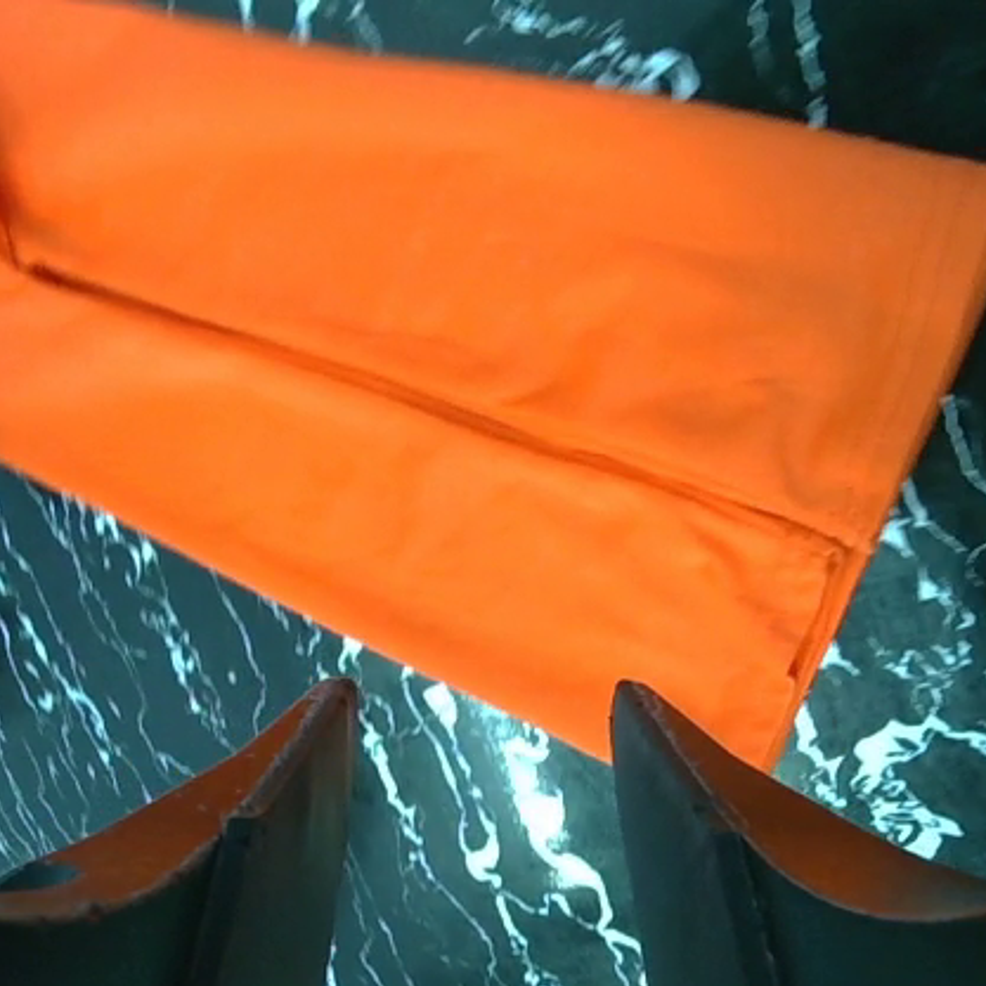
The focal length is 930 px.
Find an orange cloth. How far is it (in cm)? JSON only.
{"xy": [537, 379], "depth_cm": 31.0}
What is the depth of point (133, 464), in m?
0.422
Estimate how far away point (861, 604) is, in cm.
28.8
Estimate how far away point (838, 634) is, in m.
0.295
